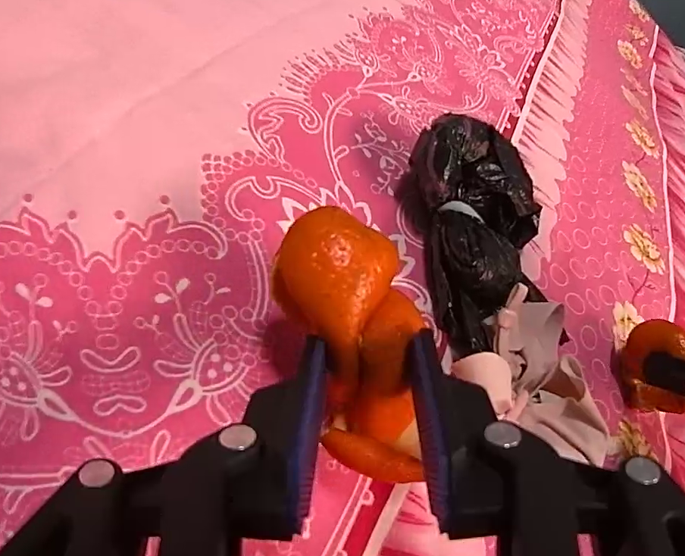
Of the pink flowered bedspread at pixel 78,38 and the curled orange peel at pixel 339,265, which is a longer way from the camera?
the pink flowered bedspread

the depth at the surface at 378,399 (millimetres)?
124 mm

From the camera, how far is the surface at 210,30 (millimetres)?
222 mm

Which object lies further away from the lens, the surface at 28,285 or the surface at 517,28?
the surface at 517,28

For my depth test, please say which of the surface at 375,498 and the surface at 29,394 is the farther object.
the surface at 375,498

Please estimate how far the curled orange peel at pixel 339,265 lies from the pink flowered bedspread at pixel 78,38. (in millimetres)
184 mm

How far is the surface at 621,390 from me, looking through this camera (millimetres)?
236 mm

